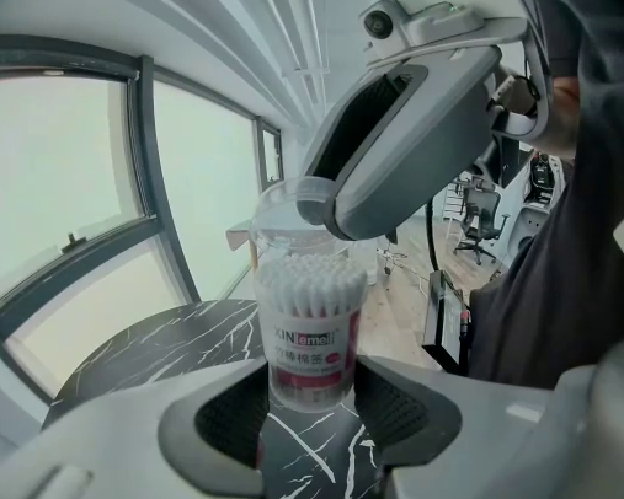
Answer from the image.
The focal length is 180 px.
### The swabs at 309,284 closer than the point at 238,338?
Yep.

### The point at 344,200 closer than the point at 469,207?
Yep.

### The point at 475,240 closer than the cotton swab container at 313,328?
Nope.

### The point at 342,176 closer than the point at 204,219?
Yep.

